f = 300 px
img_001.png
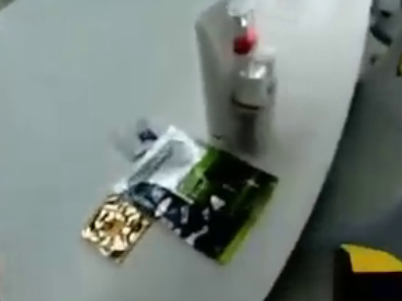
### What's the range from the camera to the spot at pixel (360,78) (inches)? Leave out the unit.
16.7

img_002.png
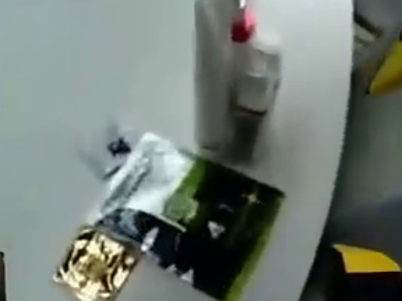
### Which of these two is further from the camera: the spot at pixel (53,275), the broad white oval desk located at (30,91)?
broad white oval desk located at (30,91)

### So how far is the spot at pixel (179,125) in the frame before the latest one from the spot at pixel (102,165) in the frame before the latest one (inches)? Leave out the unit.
4.5

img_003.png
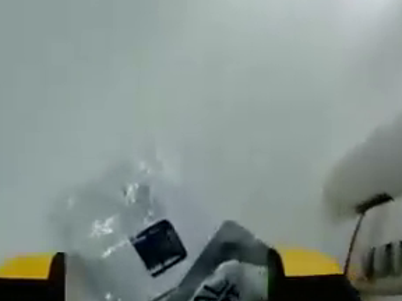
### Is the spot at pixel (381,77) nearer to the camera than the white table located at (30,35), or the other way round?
white table located at (30,35)

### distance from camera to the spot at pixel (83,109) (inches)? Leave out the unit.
6.0

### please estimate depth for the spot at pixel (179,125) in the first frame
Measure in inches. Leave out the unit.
15.5

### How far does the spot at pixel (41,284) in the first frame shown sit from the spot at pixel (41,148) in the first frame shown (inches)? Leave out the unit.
8.2

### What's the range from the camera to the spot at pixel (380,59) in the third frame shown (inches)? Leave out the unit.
9.8

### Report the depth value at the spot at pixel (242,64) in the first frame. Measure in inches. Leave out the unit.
11.1

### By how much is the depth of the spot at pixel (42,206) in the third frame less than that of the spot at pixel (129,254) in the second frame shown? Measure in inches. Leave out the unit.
4.7

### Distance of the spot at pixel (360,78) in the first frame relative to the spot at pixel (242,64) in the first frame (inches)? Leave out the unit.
10.5

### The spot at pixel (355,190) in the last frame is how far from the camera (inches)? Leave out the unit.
5.9

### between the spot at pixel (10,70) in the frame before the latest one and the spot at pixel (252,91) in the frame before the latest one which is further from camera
spot at pixel (10,70) in the frame before the latest one

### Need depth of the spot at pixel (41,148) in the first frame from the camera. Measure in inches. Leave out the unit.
15.4

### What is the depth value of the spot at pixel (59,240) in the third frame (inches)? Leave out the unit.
4.9

